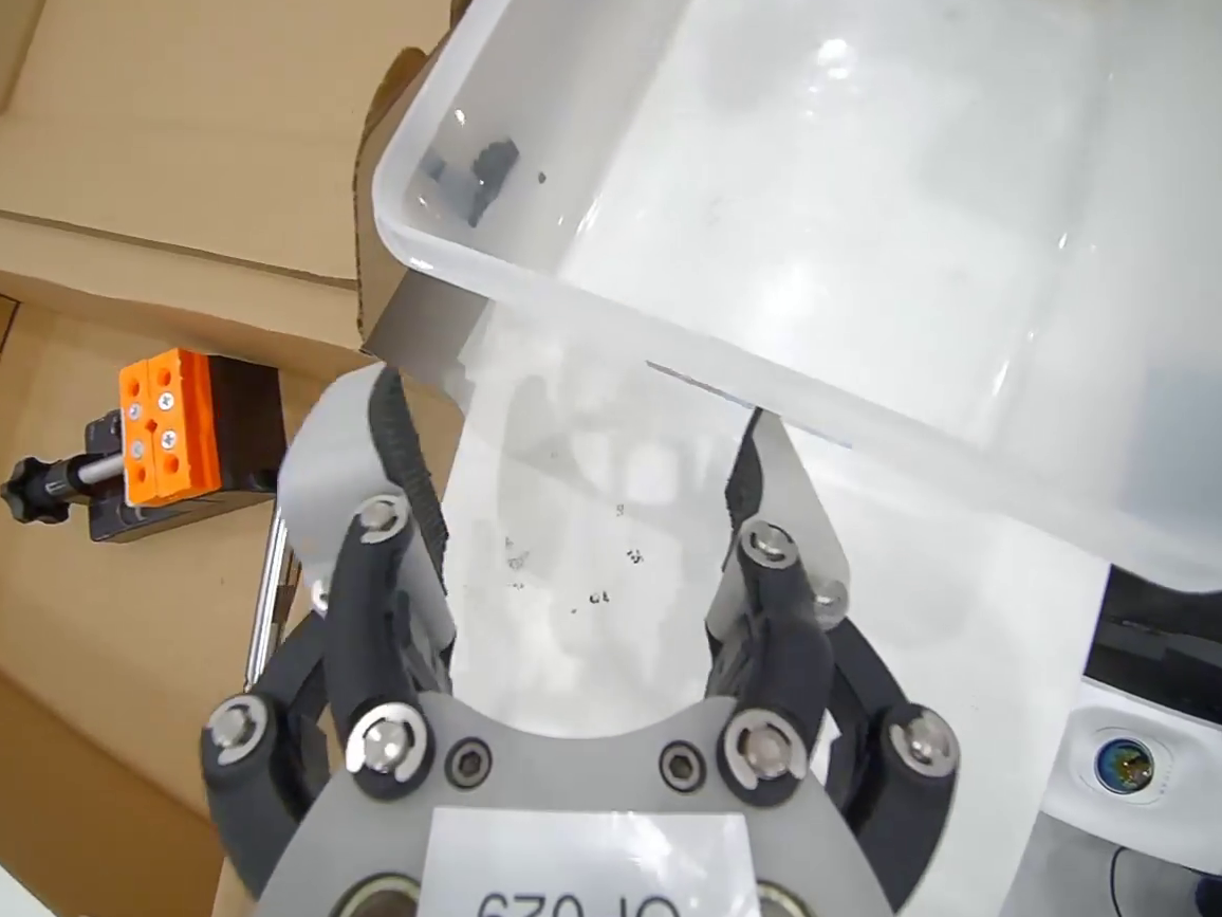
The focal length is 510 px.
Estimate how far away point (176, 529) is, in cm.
23.7
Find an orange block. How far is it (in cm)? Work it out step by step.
Location: (164, 395)
Edges: (124, 431), (213, 422)
Apparent span = sqrt((213 - 124)^2 + (431 - 422)^2) = 89 px
Real span: about 3.4 cm
Distance from the camera = focal length * real span / apparent span = 510 * 3.4 / 89 = 19.5 cm
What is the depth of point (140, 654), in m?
0.232
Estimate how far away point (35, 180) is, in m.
0.217
